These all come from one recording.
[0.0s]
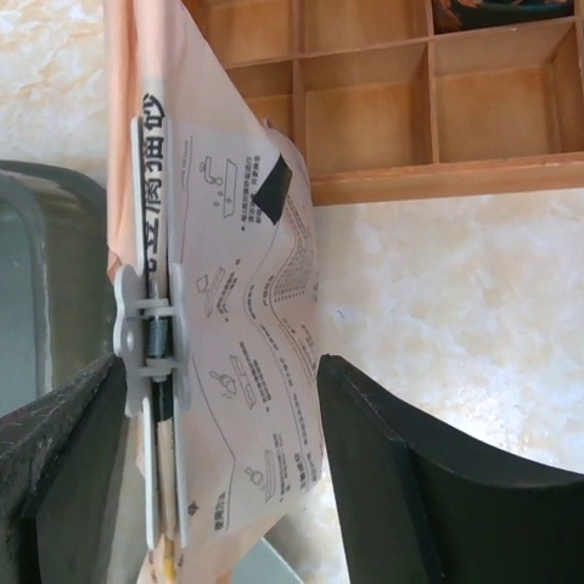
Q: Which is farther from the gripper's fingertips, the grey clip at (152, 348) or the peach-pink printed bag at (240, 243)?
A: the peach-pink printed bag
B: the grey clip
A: A
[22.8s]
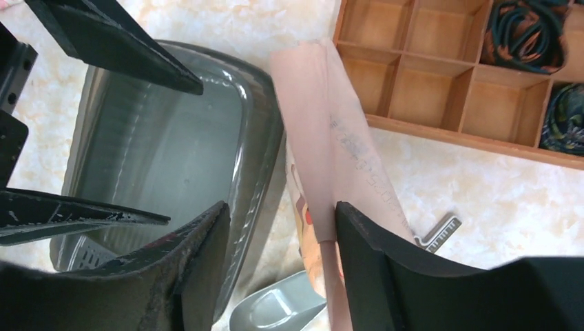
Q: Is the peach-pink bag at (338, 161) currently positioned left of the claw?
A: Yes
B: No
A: B
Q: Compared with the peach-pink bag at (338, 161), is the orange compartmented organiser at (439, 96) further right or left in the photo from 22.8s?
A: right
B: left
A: A
